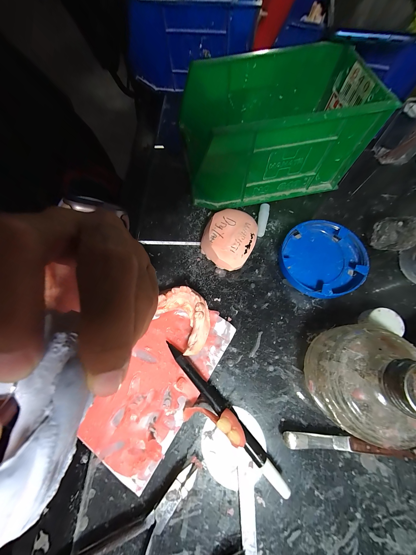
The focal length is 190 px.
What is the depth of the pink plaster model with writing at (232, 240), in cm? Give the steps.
Edge pixels: (243, 211), (215, 266)
Actual size ≈ 6.2 cm
Apparent size = √((243 − 215)² + (266 − 211)²) = 62 px
Depth = focal length × actual size ÷ apparent size = 190 × 6.2 ÷ 62 = 19.0 cm
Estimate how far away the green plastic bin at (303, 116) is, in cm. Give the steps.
Edge pixels: (181, 106), (400, 106)
Actual size ≈ 22.9 cm
Apparent size = 400 − 181 = 219 px
Depth = focal length × actual size ÷ apparent size = 190 × 22.9 ÷ 219 = 19.9 cm
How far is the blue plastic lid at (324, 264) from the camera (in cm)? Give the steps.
Edge pixels: (278, 260), (369, 260)
Actual size ≈ 9.1 cm
Apparent size = 369 − 278 = 91 px
Depth = focal length × actual size ÷ apparent size = 190 × 9.1 ÷ 91 = 19.0 cm
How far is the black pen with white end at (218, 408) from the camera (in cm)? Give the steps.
Edge pixels: (168, 342), (289, 498)
Actual size ≈ 15.9 cm
Apparent size = √((289 − 168)² + (498 − 342)²) = 197 px
Depth = focal length × actual size ÷ apparent size = 190 × 15.9 ÷ 197 = 15.3 cm
